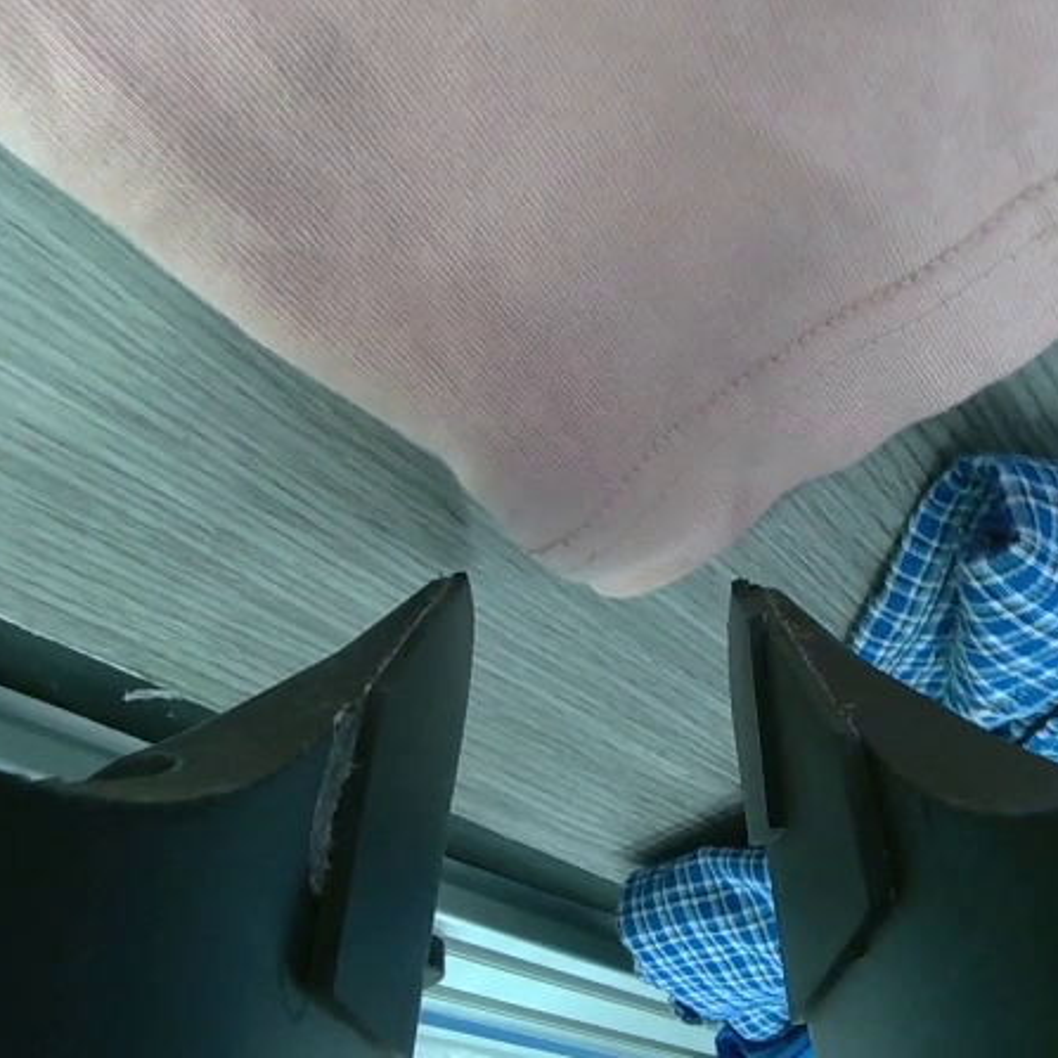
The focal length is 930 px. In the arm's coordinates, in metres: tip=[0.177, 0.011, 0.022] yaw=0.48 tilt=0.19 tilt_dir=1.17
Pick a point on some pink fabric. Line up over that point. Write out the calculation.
Pink fabric: pixel (652, 216)
Going straight down, the gripper lands at: (600, 579)
Error right in the picture ~ 0.008 m
Error up in the picture ~ 0.061 m
Picture right, in the arm's axes = (cos(yaw), sin(yaw)) = (cos(0.48), sin(0.48)) = (0.887, 0.462)
Picture up, in the arm's axes = (-sin(yaw), cos(yaw)) = (-0.462, 0.887)
Move = error right * picture right + error up * picture up = 0.008 * (0.887, 0.462) + 0.061 * (-0.462, 0.887) = (-0.021, 0.058) m
New position = tip + move = (0.177, 0.011) + (-0.021, 0.058) = (0.156, 0.069) m
Length of the move = sqrt((-0.021)**2 + 0.058**2) = 0.062 m
Already lined up (within 0.02 m)? 0.062 >= 0.02, so no
